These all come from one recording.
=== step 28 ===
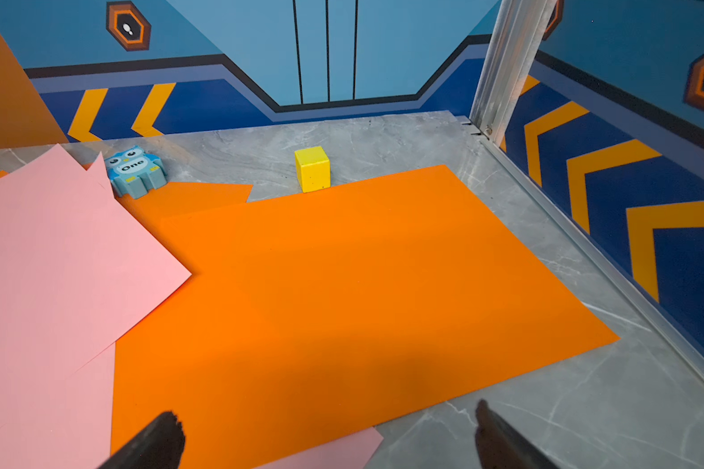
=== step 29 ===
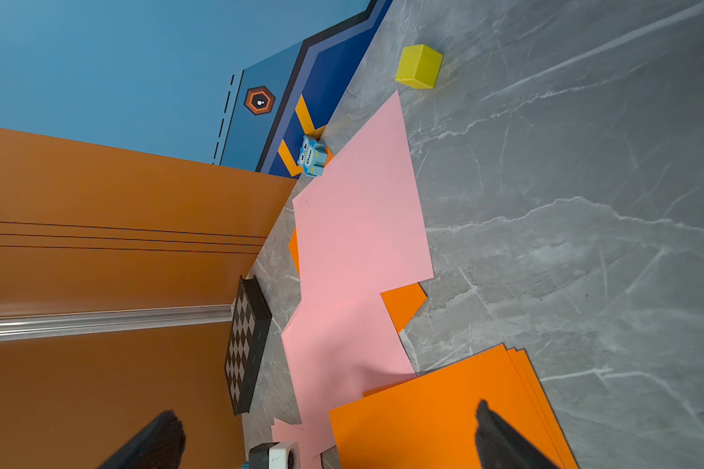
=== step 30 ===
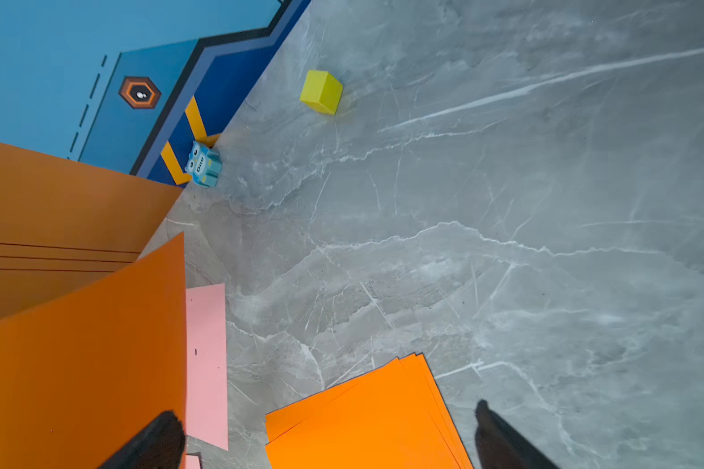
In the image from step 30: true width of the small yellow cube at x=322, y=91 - 4.0cm.
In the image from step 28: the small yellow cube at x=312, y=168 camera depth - 29.6cm.
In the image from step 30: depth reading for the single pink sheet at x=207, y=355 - 44.8cm.
